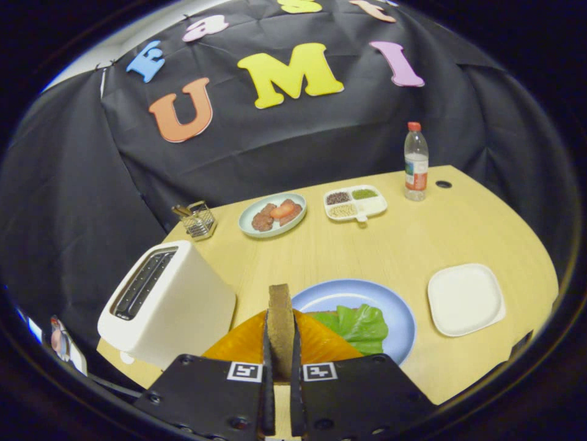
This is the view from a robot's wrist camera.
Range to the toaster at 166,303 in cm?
~16.2cm
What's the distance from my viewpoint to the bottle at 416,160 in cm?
~39.4cm
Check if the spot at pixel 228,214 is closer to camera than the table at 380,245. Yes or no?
No
